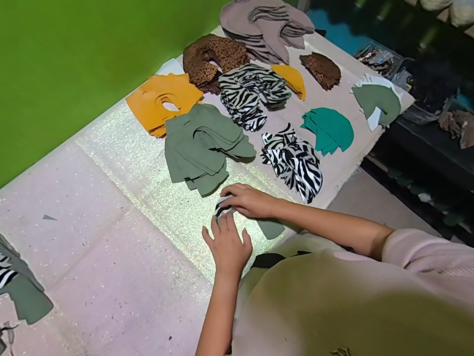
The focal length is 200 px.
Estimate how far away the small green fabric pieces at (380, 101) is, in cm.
58.4
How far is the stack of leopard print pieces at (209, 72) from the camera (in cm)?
61.7
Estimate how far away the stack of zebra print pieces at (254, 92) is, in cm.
57.0
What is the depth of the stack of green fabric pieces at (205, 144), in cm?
52.5
